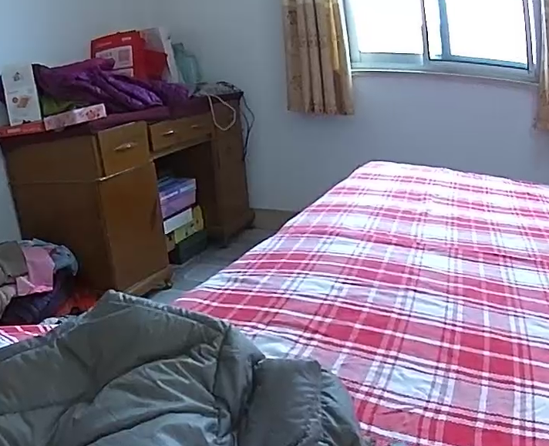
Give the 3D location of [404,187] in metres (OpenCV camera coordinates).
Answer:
(0.340, -0.100, 1.208)

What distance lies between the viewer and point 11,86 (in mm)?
1605

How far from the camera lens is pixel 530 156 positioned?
77.71 inches

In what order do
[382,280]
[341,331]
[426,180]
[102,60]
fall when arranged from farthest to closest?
[102,60], [426,180], [382,280], [341,331]

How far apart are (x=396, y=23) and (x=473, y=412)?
2135 millimetres

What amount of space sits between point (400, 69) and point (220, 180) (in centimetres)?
104.6

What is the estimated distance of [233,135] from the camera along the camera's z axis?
2399mm

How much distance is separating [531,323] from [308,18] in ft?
6.288

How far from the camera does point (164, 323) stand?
35.2 centimetres

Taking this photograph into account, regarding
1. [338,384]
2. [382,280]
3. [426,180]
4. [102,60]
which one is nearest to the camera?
[338,384]

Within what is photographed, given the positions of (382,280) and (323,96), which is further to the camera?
(323,96)

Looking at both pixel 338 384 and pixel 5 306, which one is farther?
pixel 5 306

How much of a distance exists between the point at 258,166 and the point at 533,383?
2.197 metres

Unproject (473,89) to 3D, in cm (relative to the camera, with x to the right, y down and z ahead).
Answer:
(93.9, -65.0, 202.5)

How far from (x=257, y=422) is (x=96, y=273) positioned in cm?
156.4

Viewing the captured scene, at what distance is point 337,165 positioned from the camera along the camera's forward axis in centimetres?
238.7

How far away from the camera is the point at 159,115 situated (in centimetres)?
185.2

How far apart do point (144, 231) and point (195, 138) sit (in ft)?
1.765

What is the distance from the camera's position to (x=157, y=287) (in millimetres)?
1937

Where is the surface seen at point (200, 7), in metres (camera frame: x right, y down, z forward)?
(-0.344, -1.200, 2.402)

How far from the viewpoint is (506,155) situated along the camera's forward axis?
202.4 cm

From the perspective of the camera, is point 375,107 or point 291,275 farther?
point 375,107

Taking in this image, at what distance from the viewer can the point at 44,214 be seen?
68.78 inches
